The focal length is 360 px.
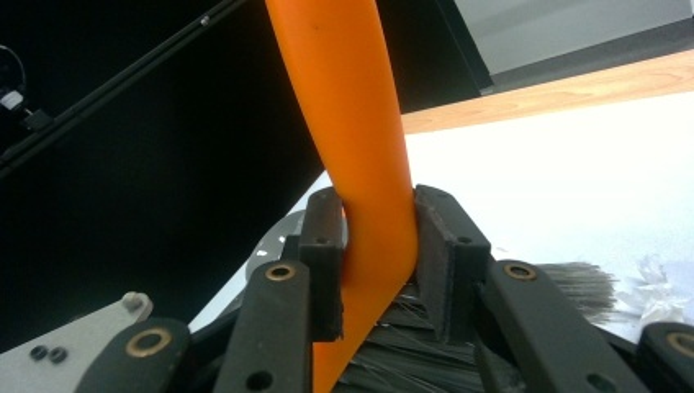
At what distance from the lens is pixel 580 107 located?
1.218 ft

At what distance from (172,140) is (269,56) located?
36.7 centimetres

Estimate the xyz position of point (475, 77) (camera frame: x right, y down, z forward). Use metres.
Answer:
(0.643, -0.589, 1.766)

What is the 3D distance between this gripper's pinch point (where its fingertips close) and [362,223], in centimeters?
2.1

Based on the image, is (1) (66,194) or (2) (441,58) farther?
(2) (441,58)

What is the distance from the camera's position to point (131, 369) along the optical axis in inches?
1.99

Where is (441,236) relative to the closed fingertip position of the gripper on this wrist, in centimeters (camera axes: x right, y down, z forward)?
(1.2, 0.2, -3.3)

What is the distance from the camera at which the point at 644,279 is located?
0.202 m

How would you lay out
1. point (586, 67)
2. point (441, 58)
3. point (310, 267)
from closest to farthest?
point (310, 267) < point (586, 67) < point (441, 58)

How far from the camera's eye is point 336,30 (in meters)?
0.078

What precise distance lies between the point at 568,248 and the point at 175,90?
995 millimetres

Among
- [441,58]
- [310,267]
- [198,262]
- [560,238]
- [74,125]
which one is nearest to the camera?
[310,267]

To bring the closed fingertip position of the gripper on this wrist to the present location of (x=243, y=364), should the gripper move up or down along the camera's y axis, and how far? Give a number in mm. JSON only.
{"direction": "down", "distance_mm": 17}

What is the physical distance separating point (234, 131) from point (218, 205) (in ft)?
0.723

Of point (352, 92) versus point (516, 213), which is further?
point (516, 213)

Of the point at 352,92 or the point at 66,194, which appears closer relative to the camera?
the point at 352,92

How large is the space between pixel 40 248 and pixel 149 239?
0.779 ft

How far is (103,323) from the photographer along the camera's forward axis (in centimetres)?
12.4

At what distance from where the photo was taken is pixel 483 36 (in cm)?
169.6

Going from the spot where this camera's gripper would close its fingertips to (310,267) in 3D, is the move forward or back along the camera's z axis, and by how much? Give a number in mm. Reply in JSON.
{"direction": "back", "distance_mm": 38}

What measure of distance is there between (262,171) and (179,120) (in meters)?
0.266

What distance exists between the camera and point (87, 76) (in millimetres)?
909

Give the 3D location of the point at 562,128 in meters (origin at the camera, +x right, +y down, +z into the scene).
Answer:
(0.205, -0.064, 0.336)

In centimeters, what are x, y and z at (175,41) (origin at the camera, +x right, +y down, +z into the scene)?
(-46.1, -41.7, 95.6)

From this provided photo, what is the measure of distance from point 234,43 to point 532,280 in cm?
111.0

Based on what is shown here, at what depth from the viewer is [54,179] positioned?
86.6cm

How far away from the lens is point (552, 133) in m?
0.339
